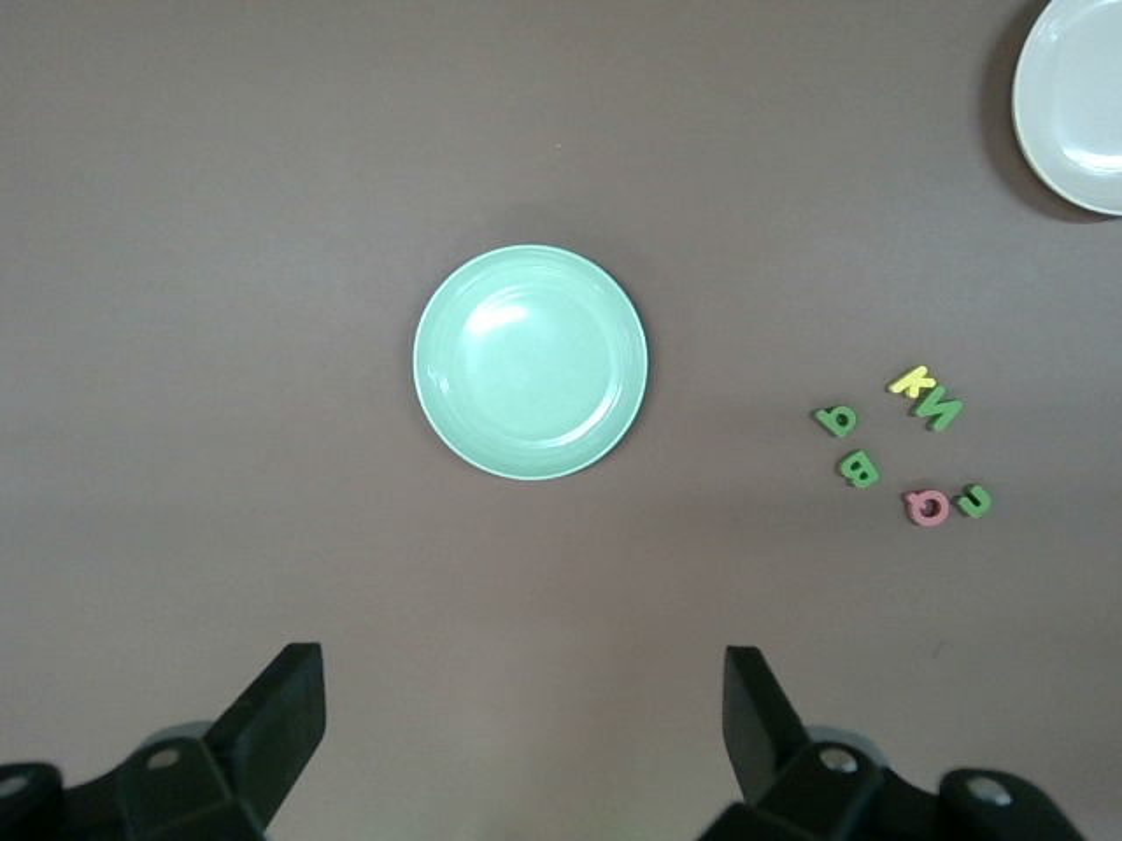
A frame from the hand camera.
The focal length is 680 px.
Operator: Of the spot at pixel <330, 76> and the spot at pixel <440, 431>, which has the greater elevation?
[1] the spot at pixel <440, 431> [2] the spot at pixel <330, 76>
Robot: [1] the spot at pixel <440, 431>
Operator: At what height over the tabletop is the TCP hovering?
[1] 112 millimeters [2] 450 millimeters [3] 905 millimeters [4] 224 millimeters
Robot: [2] 450 millimeters
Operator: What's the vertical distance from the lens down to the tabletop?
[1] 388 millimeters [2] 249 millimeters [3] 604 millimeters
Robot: [3] 604 millimeters
